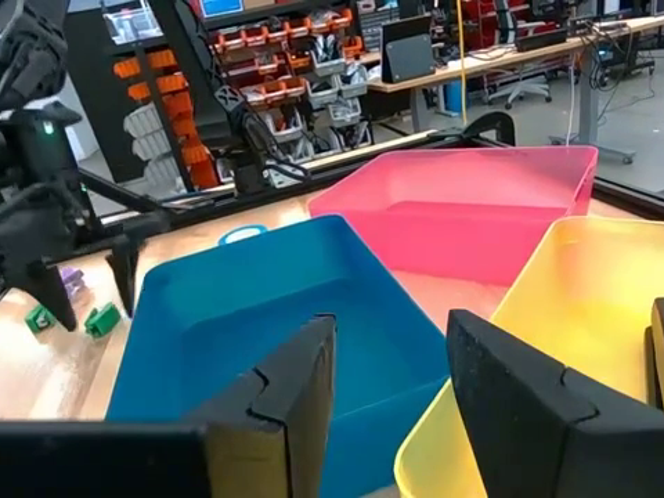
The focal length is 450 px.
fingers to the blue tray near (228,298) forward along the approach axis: 0.293 meters
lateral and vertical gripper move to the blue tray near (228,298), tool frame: 0.124 meters left and 0.137 meters down
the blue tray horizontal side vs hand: left
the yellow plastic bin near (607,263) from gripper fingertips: 0.280 meters
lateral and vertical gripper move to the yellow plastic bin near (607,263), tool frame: 0.180 meters right and 0.065 meters down
